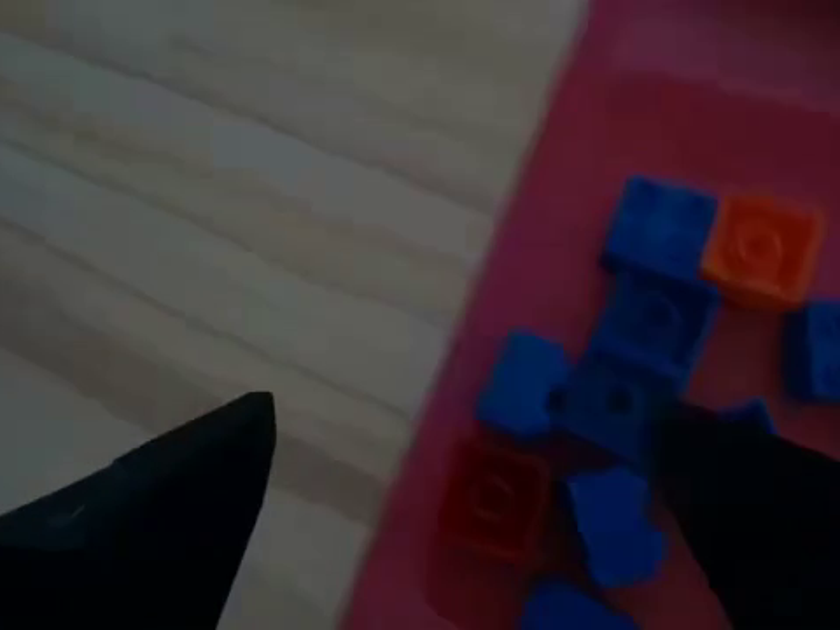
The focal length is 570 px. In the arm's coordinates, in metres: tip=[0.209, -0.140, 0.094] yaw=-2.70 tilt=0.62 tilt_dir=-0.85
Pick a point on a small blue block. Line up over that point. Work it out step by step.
Small blue block: at (532, 366)
Going straight down, the gripper lands at: (494, 430)
Gap right in the image ~ 0.012 m
Gap up in the image ~ 0.022 m
Image right, in the arm's axes = (cos(yaw), sin(yaw)) = (cos(-2.70), sin(-2.70)) = (-0.904, -0.427)
Image up, in the arm's axes = (-sin(yaw), cos(yaw)) = (0.427, -0.904)
Move = gap right * image right + gap up * image up = 0.012 * (-0.904, -0.427) + 0.022 * (0.427, -0.904) = (-0.001, -0.025) m
New position = tip + move = (0.209, -0.140) + (-0.001, -0.025) = (0.208, -0.165) m
Distance to move = sqrt((-0.001)**2 + (-0.025)**2) = 0.025 m
Lined up to begin with (within 0.02 m)? 0.025 >= 0.02, so no
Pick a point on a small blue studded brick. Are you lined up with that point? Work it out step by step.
Small blue studded brick: at (660, 314)
Going straight down, the gripper lands at: (494, 430)
Gap right in the image ~ 0.057 m
Gap up in the image ~ 0.041 m
Image right, in the arm's axes = (cos(yaw), sin(yaw)) = (cos(-2.70), sin(-2.70)) = (-0.904, -0.427)
Image up, in the arm's axes = (-sin(yaw), cos(yaw)) = (0.427, -0.904)
Move = gap right * image right + gap up * image up = 0.057 * (-0.904, -0.427) + 0.041 * (0.427, -0.904) = (-0.034, -0.061) m
New position = tip + move = (0.209, -0.140) + (-0.034, -0.061) = (0.175, -0.201) m
Distance to move = sqrt((-0.034)**2 + (-0.061)**2) = 0.070 m
Lined up (within 0.02 m)? 0.070 >= 0.02, so no
